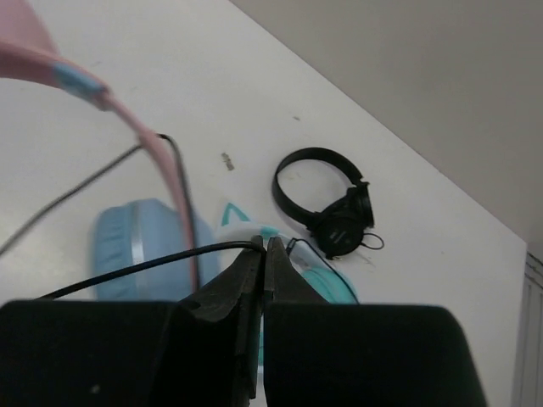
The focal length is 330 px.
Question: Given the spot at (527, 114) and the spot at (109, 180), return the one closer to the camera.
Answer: the spot at (109, 180)

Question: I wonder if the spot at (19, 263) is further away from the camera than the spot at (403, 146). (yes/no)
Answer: no

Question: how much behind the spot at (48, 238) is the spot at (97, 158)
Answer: around 6.0 cm

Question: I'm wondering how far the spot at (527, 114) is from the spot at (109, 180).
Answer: around 62.4 cm

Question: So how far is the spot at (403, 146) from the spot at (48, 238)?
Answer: around 60.5 cm

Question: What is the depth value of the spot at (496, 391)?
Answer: around 48.9 cm

